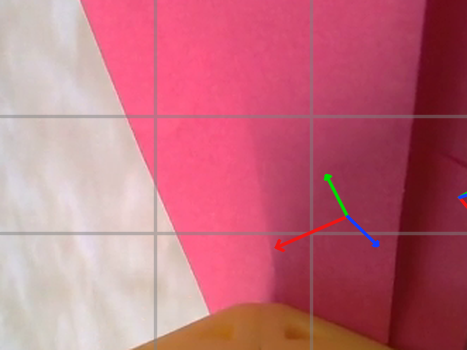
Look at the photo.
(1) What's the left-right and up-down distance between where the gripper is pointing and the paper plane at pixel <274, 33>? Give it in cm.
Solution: 0.2 centimetres to the right; 4.9 centimetres up
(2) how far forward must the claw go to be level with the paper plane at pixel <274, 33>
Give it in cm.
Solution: 1.1 centimetres
